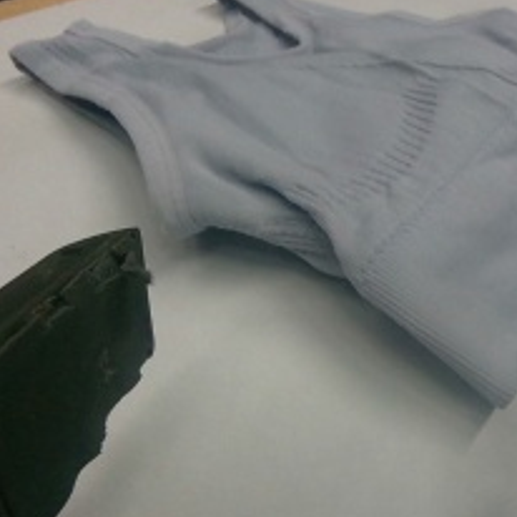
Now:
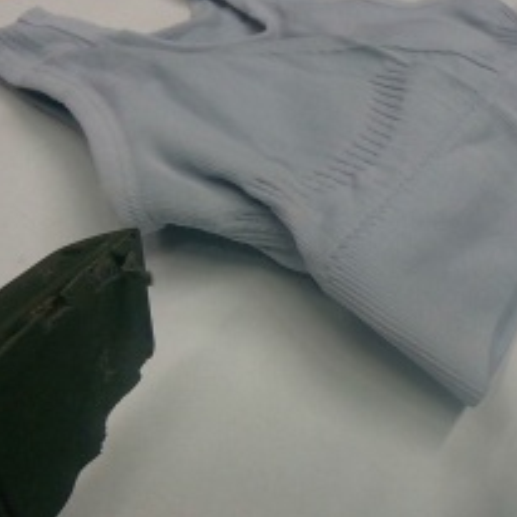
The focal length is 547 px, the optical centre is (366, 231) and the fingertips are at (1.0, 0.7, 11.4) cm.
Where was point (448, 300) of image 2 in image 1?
[478, 306]
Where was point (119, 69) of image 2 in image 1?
[162, 79]
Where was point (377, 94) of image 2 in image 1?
[409, 107]
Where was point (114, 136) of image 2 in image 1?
[159, 143]
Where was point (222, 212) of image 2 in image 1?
[262, 216]
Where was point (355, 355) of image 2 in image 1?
[385, 357]
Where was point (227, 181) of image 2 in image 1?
[267, 187]
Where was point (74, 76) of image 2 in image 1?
[119, 85]
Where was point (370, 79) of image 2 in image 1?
[402, 93]
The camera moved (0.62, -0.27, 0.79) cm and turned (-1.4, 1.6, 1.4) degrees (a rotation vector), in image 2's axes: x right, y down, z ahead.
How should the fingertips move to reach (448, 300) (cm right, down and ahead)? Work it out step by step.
Match in image 1: (478, 306)
Lens distortion: small
With the camera's turn undone = (478, 306) rotated by (1.4, -1.6, -1.4) degrees = (463, 290)
Parallax in x = 463 - 448 = 15 px
Pixels from centre = 463 - 366 = 97 px
Depth = (focal length · move right - pixels from centre · move ahead) / parallax = (547 · 0.62 - 97 · 0.79) / 15 = (339.14 - 76.63) / 15 = 262.51 / 15 = 17.5 cm
Right of the camera = (x - centre x) · depth / focal length = (448 - 366) · 17.5 / 547 = 2.6 cm
Down from the camera = (y - centre y) · depth / focal length = (300 - 231) · 17.5 / 547 = 2.2 cm
From the fingertips = (right, down, depth) - fingertips = (2.6, 2.2, 17.5) - (1.0, 0.7, 11.4) = (1.6, 1.5, 6.1) cm
If I closed now, would that point be between the fingertips? no
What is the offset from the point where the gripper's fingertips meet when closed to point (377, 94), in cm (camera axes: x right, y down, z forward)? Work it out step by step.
Match in image 1: (409, 107)
Lens distortion: small
With the camera's turn undone = (409, 107) rotated by (1.4, -1.6, -1.4) degrees = (391, 92)
Parallax in x = 391 - 377 = 14 px
Pixels from centre = 391 - 366 = 25 px
Depth = (focal length · move right - pixels from centre · move ahead) / parallax = (547 · 0.62 - 25 · 0.79) / 14 = (339.14 - 19.75) / 14 = 319.39 / 14 = 22.8 cm
Right of the camera = (x - centre x) · depth / focal length = (377 - 366) · 22.8 / 547 = 0.5 cm
Down from the camera = (y - centre y) · depth / focal length = (94 - 231) · 22.8 / 547 = -5.7 cm
From the fingertips = (right, down, depth) - fingertips = (0.5, -5.7, 22.8) - (1.0, 0.7, 11.4) = (-0.5, -6.4, 11.4) cm
If I closed now, would that point be between the fingertips? no
